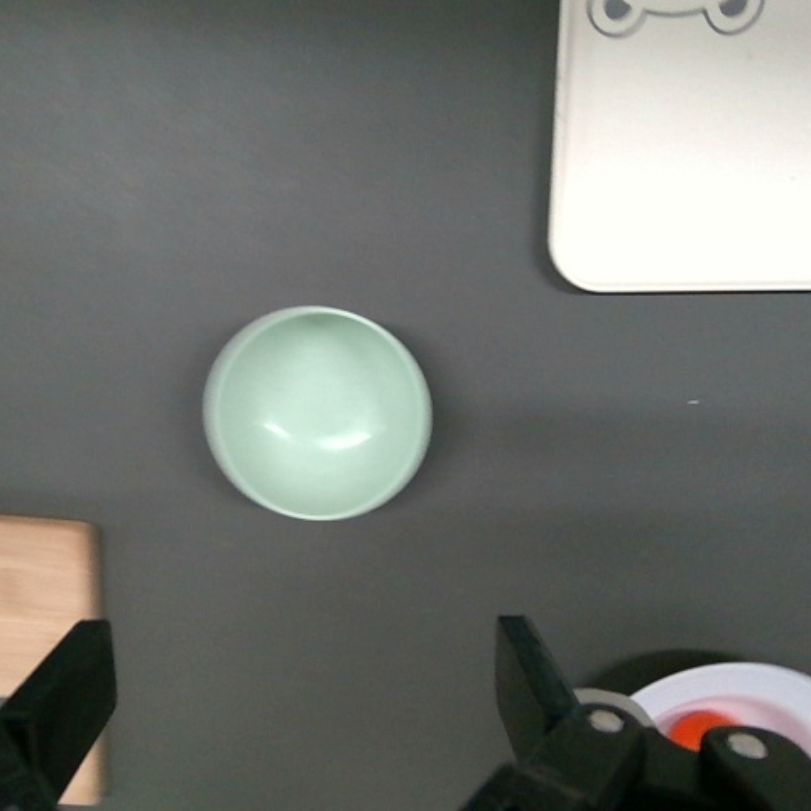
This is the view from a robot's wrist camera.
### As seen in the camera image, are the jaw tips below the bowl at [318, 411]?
yes

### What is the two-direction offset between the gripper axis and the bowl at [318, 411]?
left by 11 mm and up by 38 mm

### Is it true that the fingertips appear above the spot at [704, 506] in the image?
no

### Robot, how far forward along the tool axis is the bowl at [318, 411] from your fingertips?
293 mm

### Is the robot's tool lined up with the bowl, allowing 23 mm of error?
no

